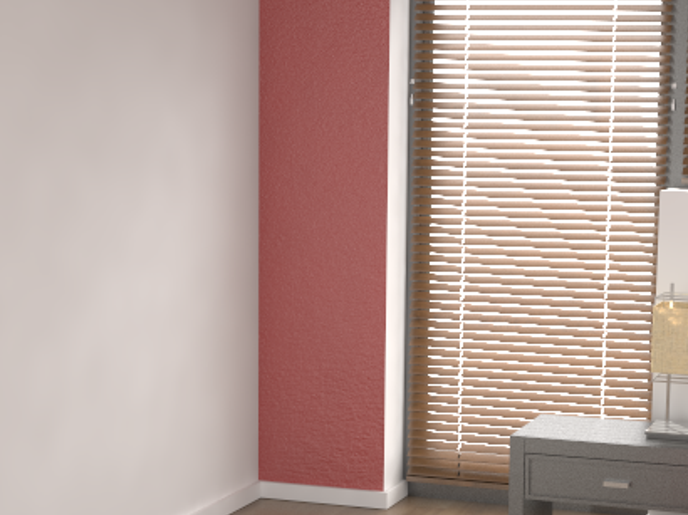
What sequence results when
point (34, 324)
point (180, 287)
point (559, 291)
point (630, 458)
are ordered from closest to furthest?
point (34, 324) < point (630, 458) < point (180, 287) < point (559, 291)

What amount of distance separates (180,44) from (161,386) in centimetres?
111

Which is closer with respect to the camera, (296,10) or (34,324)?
(34,324)

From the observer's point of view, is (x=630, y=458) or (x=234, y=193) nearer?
(x=630, y=458)

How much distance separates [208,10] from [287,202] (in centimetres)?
77

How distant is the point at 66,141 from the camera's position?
436 centimetres

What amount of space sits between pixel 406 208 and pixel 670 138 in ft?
3.34

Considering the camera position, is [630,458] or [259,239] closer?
[630,458]

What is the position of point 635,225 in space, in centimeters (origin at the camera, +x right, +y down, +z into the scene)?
(103, -12, 522)

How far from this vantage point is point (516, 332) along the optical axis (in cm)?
539

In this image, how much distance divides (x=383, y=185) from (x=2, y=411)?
1759 millimetres

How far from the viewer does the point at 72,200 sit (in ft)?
14.4

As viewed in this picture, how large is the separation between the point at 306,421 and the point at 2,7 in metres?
2.08

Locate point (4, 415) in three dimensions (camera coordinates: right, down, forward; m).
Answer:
(-0.90, 0.43, 4.13)

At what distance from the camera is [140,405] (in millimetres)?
4798

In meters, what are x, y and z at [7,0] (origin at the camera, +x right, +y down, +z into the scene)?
(-0.87, -0.67, 4.08)

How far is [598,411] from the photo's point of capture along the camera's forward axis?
530 cm

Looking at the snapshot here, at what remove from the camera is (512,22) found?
5.38 m

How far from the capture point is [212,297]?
17.2 feet

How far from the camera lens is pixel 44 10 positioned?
424cm

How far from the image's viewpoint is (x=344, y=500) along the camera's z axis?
18.0 feet

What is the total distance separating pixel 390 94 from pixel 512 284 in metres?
0.81

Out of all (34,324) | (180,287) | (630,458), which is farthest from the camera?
(180,287)
